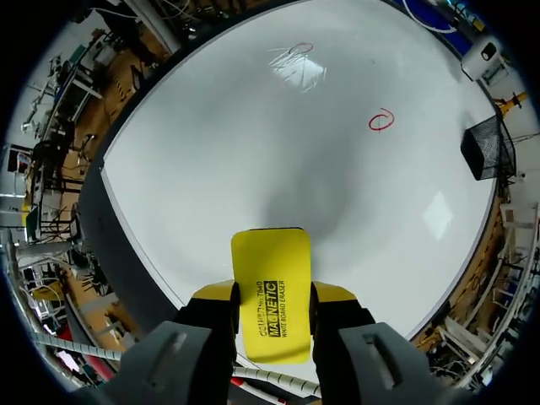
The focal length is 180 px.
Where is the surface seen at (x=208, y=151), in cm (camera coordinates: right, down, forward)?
(-7.5, -6.3, 18.7)

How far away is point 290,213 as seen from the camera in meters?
0.176

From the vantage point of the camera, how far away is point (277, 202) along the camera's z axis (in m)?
0.178

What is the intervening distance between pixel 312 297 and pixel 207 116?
218mm

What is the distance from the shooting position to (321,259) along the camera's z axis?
17.2 cm

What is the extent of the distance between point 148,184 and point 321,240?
0.749ft

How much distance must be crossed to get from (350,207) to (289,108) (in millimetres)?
127

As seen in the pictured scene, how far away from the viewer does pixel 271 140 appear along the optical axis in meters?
0.180

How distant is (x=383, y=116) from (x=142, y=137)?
33.8 cm

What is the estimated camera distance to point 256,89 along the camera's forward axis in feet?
0.605

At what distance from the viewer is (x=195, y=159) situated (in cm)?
18.9

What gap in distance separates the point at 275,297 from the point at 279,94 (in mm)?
206

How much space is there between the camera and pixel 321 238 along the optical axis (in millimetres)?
172

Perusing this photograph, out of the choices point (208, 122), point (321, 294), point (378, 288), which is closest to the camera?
point (321, 294)

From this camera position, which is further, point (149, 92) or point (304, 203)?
point (149, 92)

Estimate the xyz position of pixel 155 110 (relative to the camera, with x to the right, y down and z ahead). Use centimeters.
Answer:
(-18.4, -14.8, 20.0)

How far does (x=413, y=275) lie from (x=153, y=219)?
0.339 m

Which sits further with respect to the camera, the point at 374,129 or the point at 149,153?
the point at 149,153

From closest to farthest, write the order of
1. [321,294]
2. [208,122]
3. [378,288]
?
[321,294], [378,288], [208,122]

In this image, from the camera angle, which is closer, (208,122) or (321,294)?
(321,294)

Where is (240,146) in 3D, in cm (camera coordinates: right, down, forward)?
(-3.7, -6.5, 18.4)

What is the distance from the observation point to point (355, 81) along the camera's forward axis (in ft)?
0.566

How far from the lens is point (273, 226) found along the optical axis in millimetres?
177
